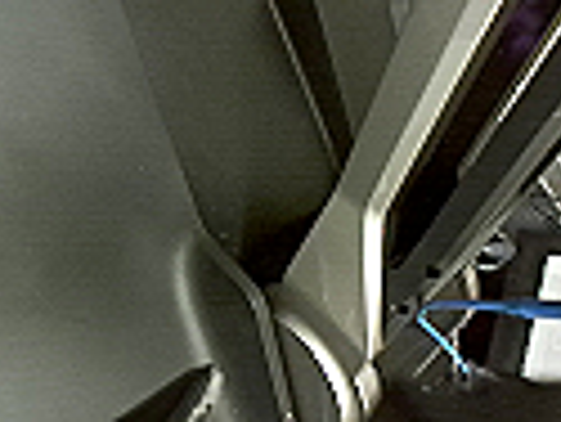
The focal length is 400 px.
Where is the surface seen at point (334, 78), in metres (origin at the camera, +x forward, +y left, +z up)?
(0.413, -0.054, 0.134)

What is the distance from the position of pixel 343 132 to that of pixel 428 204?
0.685 ft

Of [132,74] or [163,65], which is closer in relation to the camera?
[132,74]

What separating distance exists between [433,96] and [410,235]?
0.08 m

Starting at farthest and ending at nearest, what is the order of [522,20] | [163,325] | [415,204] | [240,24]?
1. [240,24]
2. [163,325]
3. [415,204]
4. [522,20]

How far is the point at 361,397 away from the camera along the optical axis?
24.8cm

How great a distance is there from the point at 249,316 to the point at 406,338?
0.13 m

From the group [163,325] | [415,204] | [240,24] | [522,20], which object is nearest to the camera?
[522,20]

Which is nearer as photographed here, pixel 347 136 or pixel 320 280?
pixel 320 280

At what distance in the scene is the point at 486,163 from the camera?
176 mm

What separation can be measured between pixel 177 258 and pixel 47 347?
0.311 ft

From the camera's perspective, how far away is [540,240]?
3.780 feet

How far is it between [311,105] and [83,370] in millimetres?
315

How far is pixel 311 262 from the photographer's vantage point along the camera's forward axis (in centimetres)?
25.1

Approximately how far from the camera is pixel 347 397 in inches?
9.98

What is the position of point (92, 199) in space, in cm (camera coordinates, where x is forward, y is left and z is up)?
(24.3, 11.6, 0.7)

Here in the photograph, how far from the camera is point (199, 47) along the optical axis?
34.2 centimetres

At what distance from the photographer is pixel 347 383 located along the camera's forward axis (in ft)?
0.83

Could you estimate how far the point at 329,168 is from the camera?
0.42m

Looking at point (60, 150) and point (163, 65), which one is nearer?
point (60, 150)

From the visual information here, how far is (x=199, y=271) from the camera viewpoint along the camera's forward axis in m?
0.28

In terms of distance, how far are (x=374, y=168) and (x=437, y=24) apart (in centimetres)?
7.1

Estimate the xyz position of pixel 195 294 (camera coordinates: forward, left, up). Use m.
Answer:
(0.281, 0.060, -0.059)
